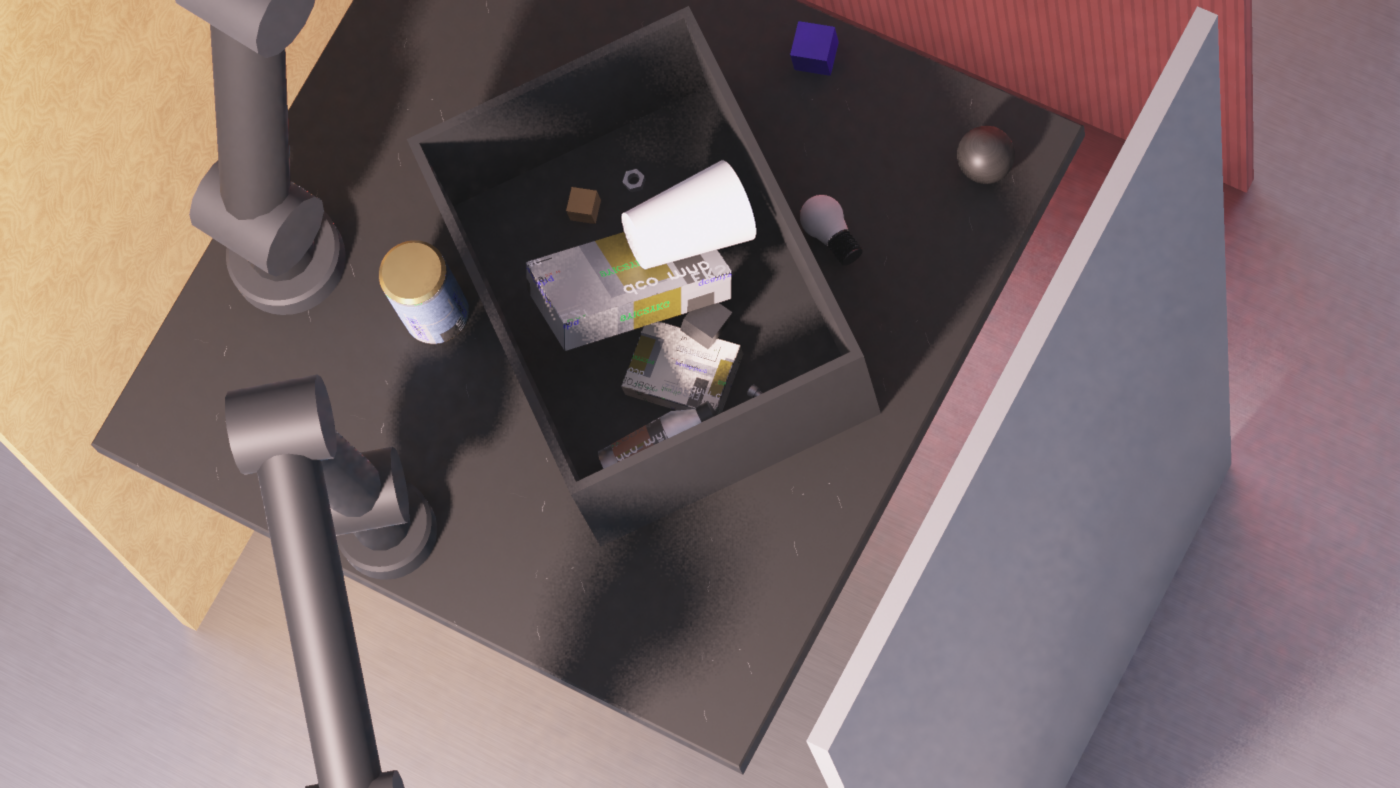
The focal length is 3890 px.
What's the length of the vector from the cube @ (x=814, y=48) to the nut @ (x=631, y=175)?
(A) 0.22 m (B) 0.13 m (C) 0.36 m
A

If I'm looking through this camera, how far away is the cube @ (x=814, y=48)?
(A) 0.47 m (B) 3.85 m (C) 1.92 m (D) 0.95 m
B

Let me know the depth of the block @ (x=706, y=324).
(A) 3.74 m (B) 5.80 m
A

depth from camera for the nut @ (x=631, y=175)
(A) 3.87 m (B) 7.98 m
A

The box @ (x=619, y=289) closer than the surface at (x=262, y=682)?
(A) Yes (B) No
A

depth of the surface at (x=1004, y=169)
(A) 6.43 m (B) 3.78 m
B

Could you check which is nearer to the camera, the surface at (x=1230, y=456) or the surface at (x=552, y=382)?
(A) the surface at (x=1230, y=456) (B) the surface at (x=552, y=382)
B

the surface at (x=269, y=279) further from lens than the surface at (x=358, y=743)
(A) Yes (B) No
A

